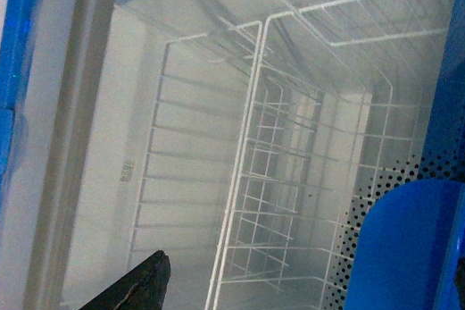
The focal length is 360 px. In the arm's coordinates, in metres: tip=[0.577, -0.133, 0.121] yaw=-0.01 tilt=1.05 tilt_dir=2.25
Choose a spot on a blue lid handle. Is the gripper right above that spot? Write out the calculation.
Blue lid handle: at (412, 283)
Spot straight below the gripper: (367, 266)
Gap right in the image ≈ 0.016 m
Gap up in the image ≈ -0.005 m
Image right, in the arm's axes = (cos(yaw), sin(yaw)) = (cos(-0.01), sin(-0.01)) = (1.000, -0.010)
Image up, in the arm's axes = (-sin(yaw), cos(yaw)) = (0.010, 1.000)
Move = gap right * image right + gap up * image up = 0.016 * (1.000, -0.010) + (-0.005) * (0.010, 1.000) = (0.016, -0.005) m
Target = tip + move = (0.577, -0.133) + (0.016, -0.005) = (0.593, -0.138) m
Distance to move = sqrt(0.016^2 + (-0.005)^2) = 0.017 m
Lined up (within 0.02 m)? 0.017 < 0.02, so yes
